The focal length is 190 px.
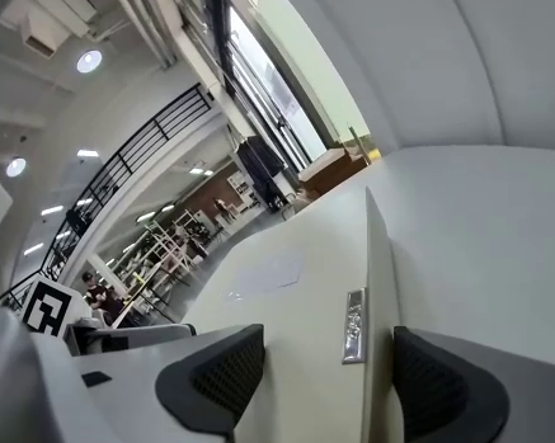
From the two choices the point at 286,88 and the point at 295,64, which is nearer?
the point at 295,64

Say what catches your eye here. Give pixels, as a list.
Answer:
- small metal clip (352,328)
- folder (300,340)

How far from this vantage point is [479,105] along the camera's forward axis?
192 mm

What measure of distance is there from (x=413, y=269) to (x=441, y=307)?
5.1 cm

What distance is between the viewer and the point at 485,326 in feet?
0.223

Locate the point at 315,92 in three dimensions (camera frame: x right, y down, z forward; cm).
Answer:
(23.3, -94.7, 123.9)

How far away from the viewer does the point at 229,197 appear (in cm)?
554.0

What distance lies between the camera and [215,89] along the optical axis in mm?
3387

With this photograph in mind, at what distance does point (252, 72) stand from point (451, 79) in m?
2.215

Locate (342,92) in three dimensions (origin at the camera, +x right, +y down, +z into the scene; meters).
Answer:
(0.346, -0.781, 0.980)

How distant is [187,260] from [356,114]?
5362mm

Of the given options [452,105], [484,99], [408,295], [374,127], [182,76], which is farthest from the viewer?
[182,76]

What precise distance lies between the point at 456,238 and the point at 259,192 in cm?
390.4

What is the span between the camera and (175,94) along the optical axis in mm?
4144

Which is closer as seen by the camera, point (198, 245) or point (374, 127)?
point (374, 127)

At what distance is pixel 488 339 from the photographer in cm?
6.1

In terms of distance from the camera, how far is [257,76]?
73.56 inches

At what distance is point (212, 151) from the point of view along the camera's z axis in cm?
495.8
